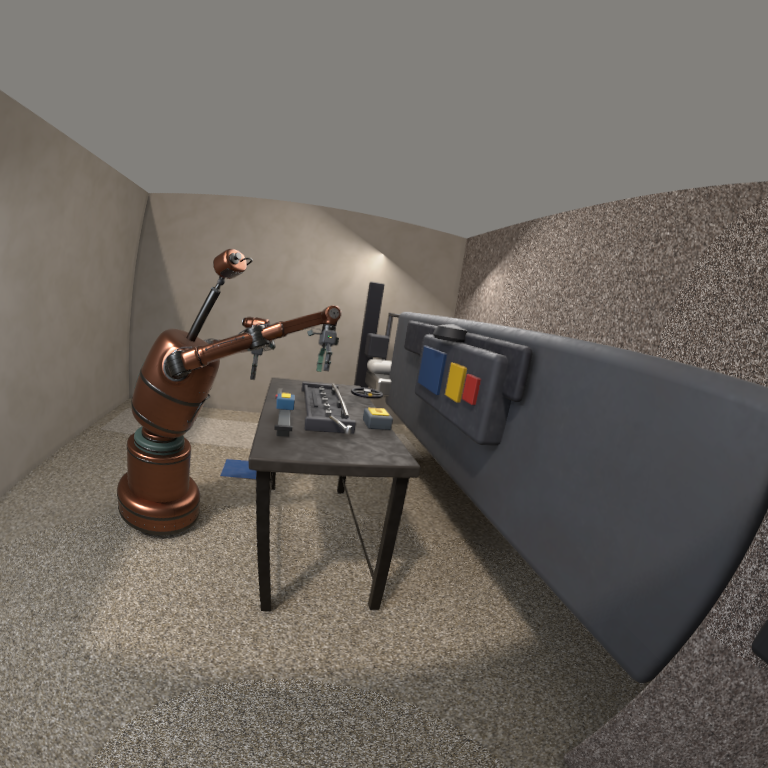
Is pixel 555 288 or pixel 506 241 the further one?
pixel 506 241

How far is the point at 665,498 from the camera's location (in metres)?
0.662

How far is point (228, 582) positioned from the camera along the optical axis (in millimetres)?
1352

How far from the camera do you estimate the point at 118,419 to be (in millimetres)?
2727

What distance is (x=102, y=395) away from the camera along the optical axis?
266.8cm

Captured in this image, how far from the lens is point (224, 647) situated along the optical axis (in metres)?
0.988

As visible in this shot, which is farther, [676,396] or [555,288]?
[555,288]

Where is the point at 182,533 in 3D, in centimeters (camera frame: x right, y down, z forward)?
(-113.1, 83.9, 158.8)

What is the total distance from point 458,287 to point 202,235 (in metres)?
3.029

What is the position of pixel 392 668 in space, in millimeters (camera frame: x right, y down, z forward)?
(34, 1137, 1056)

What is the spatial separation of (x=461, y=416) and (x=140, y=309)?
360.5 cm

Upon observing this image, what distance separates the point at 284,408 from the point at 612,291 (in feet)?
6.795

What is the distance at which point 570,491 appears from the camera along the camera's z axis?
3.336ft

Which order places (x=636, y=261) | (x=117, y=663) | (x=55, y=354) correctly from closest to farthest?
(x=117, y=663) → (x=636, y=261) → (x=55, y=354)

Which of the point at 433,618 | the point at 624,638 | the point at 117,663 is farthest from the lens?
the point at 433,618

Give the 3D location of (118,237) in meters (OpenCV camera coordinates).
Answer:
(-2.615, -1.443, 2.486)

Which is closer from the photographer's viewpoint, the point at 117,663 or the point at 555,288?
the point at 117,663

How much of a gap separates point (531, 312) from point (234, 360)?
9.991ft

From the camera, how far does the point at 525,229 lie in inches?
108.91

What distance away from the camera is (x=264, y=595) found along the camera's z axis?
1216 millimetres

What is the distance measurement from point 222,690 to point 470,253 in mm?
4286

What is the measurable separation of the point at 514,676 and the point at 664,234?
2.391m

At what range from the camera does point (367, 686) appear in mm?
955
